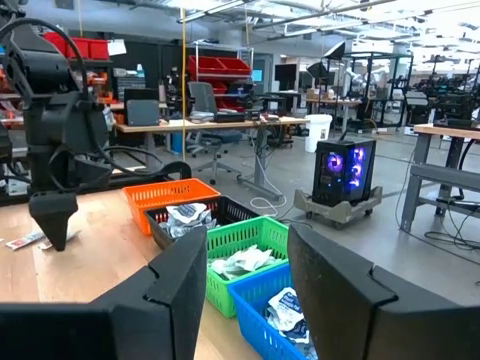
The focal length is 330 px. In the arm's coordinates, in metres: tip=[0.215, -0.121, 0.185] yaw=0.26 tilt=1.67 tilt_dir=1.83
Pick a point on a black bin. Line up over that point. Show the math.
Black bin: at (230, 213)
Spot straight below the gripper: below the image
Offset right in the image ≈ 0.015 m
Offset up in the image ≈ 0.423 m
Image right, in the arm's axes = (cos(yaw), sin(yaw)) = (cos(0.26), sin(0.26)) = (0.966, 0.257)
Image up, in the arm's axes = (-sin(yaw), cos(yaw)) = (-0.257, 0.966)
Move = offset right × image right + offset up × image up = 0.015 × (0.966, 0.257) + 0.423 × (-0.257, 0.966) = (-0.094, 0.412) m
Target = tip + move = (0.215, -0.121) + (-0.094, 0.412) = (0.121, 0.291) m
Length of the move = √((-0.094)² + 0.412²) = 0.423 m
Lined up to begin with (within 0.02 m)? 0.423 ≥ 0.02, so no
